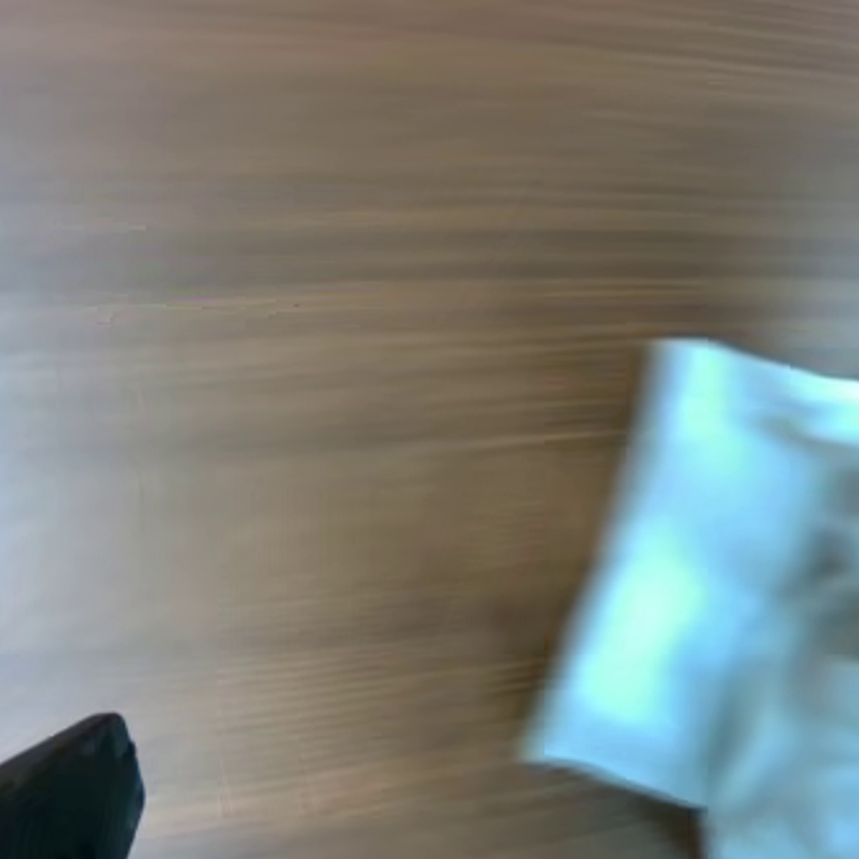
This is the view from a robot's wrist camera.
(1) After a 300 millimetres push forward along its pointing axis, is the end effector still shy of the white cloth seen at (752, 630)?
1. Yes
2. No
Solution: 2
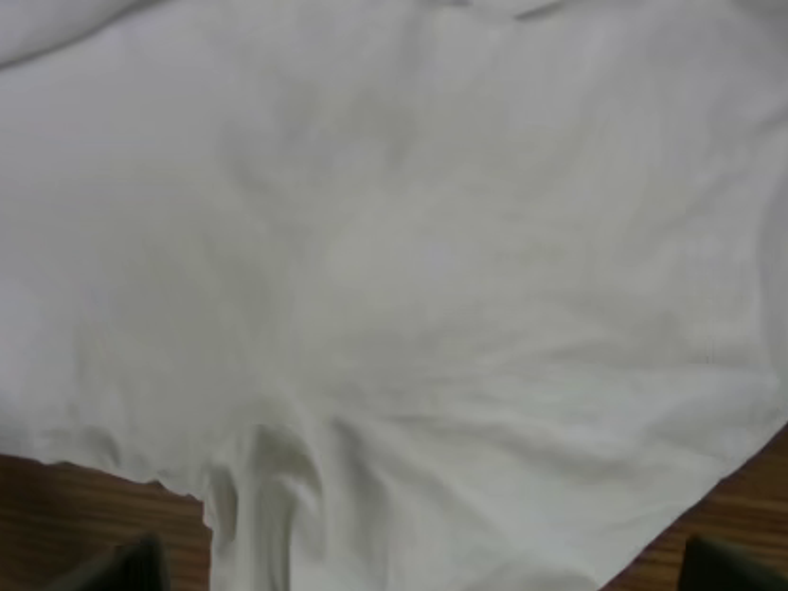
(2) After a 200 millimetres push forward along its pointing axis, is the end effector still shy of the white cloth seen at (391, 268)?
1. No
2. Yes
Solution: 1
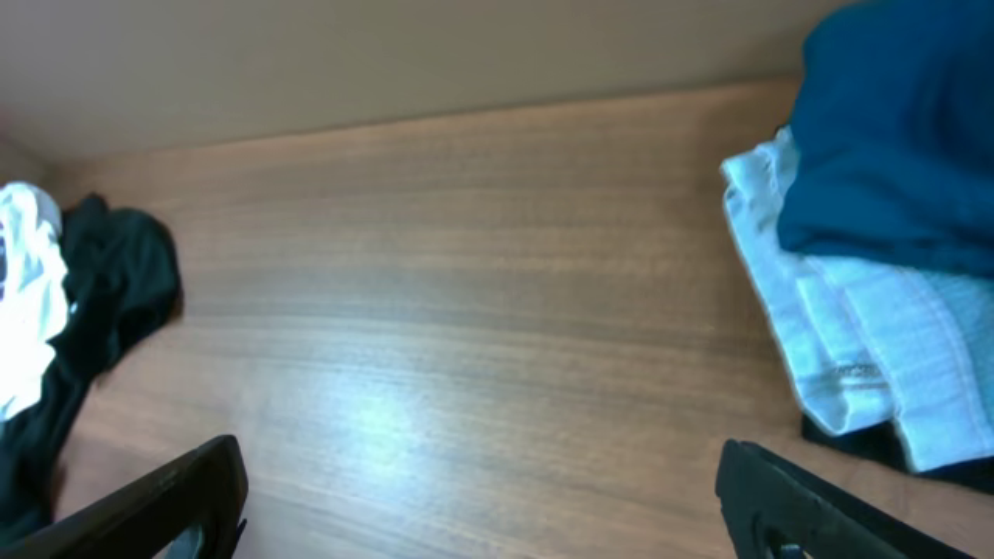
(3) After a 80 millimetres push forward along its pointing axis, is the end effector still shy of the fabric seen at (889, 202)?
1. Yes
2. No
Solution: 1
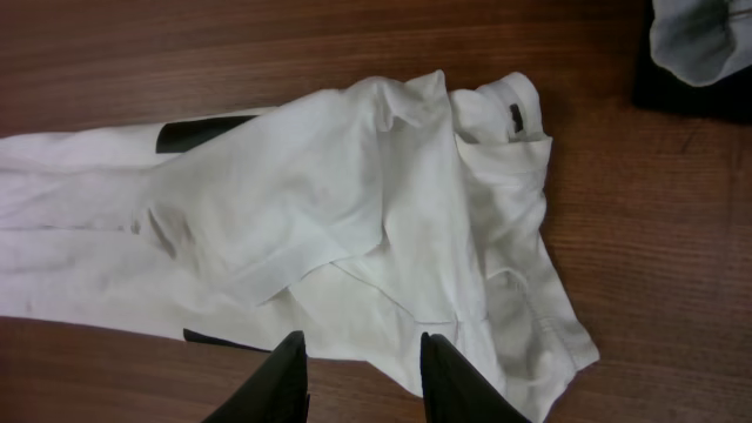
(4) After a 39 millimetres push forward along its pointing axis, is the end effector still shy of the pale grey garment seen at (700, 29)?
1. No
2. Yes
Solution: 2
